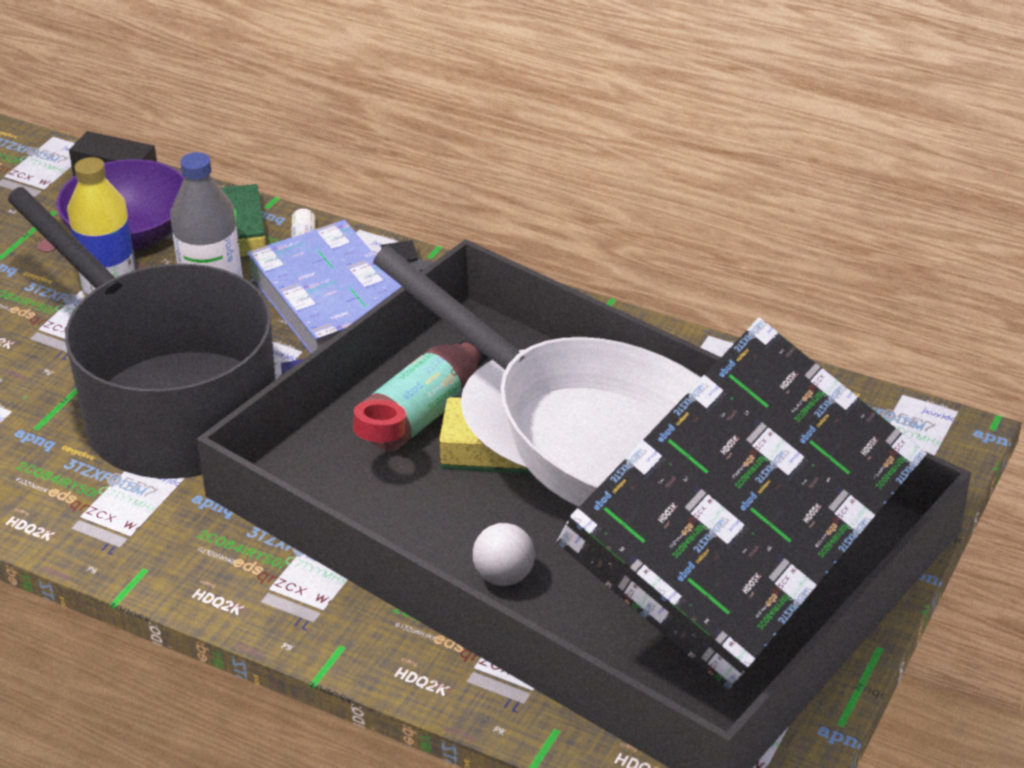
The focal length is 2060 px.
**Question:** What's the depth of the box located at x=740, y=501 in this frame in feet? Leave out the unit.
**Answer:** 5.7

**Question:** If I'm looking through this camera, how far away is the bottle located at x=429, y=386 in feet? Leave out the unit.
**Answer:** 6.6

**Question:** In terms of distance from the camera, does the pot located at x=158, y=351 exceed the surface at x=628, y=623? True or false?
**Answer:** True.

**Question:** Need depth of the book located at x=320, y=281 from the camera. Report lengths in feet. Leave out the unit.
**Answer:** 7.2

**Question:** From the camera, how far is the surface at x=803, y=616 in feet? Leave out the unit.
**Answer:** 6.1

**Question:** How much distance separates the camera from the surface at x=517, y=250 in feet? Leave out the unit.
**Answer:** 9.0

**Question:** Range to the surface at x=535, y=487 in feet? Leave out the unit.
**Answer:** 6.5

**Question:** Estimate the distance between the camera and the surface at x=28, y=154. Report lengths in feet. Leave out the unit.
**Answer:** 8.0

